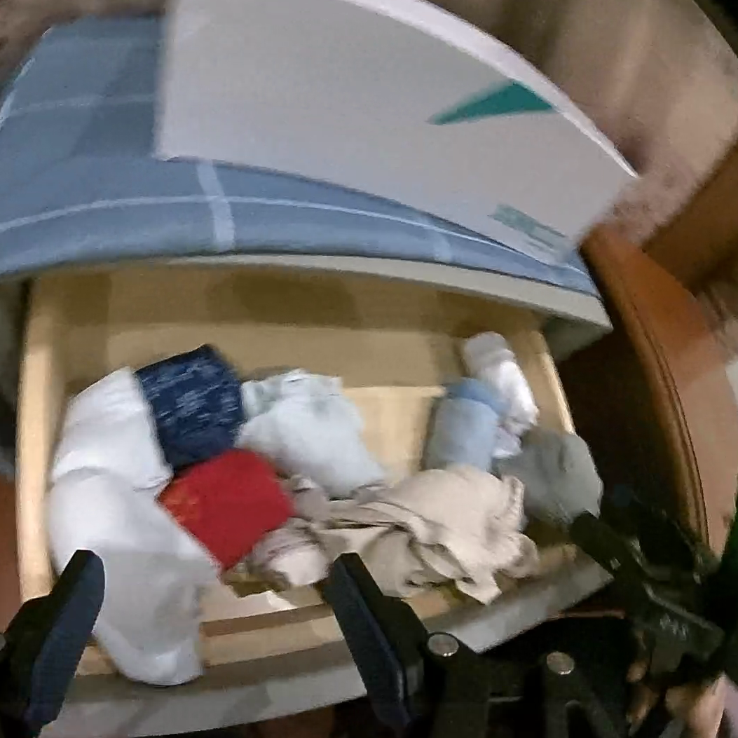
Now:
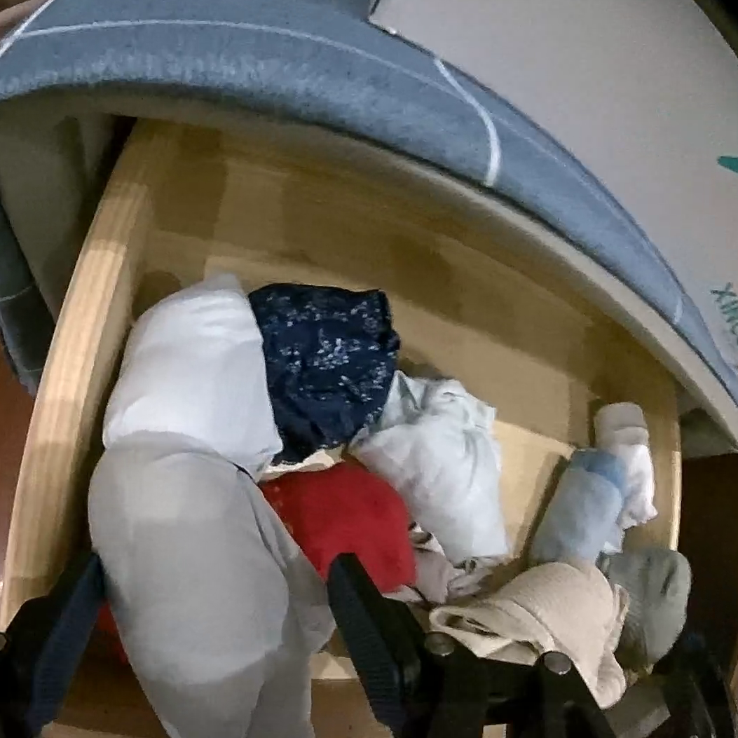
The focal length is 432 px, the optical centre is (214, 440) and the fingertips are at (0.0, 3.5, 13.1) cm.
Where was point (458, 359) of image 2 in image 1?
[315, 353]
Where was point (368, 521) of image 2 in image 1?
[243, 485]
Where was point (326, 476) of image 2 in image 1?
[208, 465]
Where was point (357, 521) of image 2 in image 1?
[233, 483]
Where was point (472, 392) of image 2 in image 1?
[316, 372]
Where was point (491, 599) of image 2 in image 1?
[360, 506]
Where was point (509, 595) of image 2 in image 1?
[378, 498]
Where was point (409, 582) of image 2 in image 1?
[292, 514]
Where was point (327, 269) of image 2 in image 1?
[191, 326]
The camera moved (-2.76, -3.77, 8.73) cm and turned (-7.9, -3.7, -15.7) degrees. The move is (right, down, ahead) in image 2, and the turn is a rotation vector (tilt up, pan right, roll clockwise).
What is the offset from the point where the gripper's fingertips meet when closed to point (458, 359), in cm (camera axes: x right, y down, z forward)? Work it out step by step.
Match in image 1: (315, 353)
Lens distortion: too large to triangulate
Estimated depth ≈ 23.3 cm
Right of the camera ≈ 15.0 cm
Down from the camera ≈ -5.0 cm
From the fingertips = (right, down, depth) - fingertips = (15.0, -5.0, 23.3) - (0.0, 3.5, 13.1) = (15.0, -8.5, 10.2) cm
Would closing now pinch that exact spot? no
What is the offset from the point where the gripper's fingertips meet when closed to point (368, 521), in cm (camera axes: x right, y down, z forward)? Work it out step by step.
Match in image 1: (243, 485)
Lens distortion: too large to triangulate
Estimated depth ≈ 15.3 cm
Right of the camera ≈ 5.8 cm
Down from the camera ≈ 3.1 cm
From the fingertips = (right, down, depth) - fingertips = (5.8, 3.1, 15.3) - (0.0, 3.5, 13.1) = (5.8, -0.4, 2.2) cm
Would closing now pinch that exact spot? no
